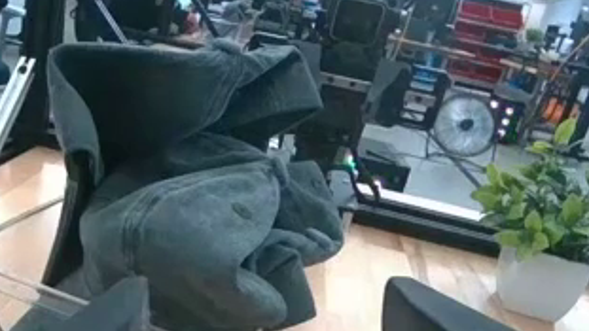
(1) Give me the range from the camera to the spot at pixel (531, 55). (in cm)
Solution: 426.2 cm.
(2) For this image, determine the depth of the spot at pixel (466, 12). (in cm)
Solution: 422.5 cm.
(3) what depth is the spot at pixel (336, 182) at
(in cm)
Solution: 80.9 cm.
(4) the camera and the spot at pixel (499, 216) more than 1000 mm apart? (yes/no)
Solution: No.
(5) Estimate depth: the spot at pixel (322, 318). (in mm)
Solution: 523 mm.
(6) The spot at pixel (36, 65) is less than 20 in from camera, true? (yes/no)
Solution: No.
